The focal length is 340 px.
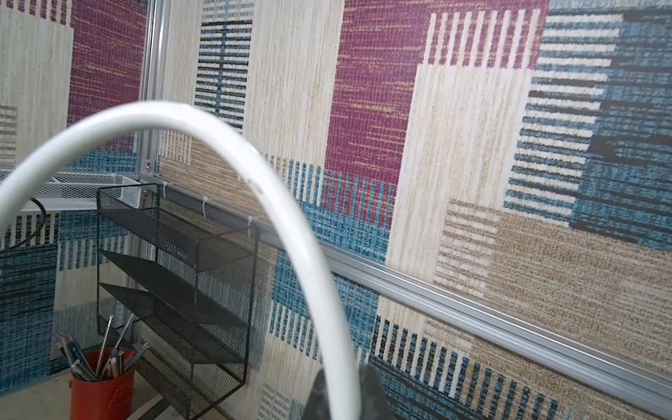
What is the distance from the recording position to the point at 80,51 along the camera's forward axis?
692 mm

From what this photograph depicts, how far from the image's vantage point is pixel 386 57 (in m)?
0.488

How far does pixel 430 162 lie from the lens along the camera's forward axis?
469 mm

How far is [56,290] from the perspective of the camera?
0.763 meters

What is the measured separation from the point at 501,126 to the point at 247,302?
54.1 cm

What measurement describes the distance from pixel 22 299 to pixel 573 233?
97.2 centimetres

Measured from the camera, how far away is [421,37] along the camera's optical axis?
0.457 meters

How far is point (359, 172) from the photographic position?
535 millimetres

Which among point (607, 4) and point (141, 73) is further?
point (141, 73)

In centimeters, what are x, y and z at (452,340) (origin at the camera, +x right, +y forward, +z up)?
(16.1, 47.5, -16.7)

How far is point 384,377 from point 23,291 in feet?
2.406

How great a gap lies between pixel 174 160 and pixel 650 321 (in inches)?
33.50

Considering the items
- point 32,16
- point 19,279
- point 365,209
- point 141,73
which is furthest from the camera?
point 141,73

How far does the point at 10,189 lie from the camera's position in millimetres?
101

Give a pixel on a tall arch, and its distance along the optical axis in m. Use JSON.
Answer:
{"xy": [178, 115], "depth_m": 0.096}

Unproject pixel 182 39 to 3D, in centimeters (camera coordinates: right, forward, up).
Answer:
(-33.4, 74.8, 34.8)

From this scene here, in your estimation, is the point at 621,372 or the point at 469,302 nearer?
the point at 621,372

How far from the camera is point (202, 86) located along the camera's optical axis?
72.2cm
